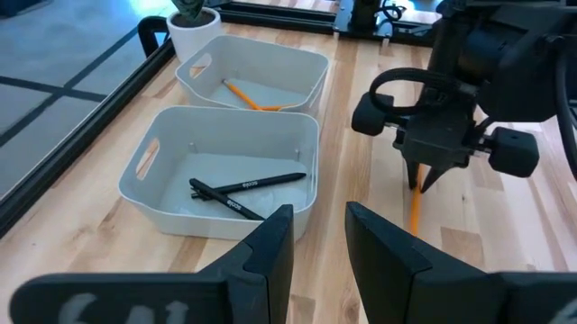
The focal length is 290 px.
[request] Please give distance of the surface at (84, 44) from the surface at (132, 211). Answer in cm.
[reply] 248.7
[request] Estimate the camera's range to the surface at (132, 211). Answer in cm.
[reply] 35.4
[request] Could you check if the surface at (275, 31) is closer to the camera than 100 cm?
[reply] Yes
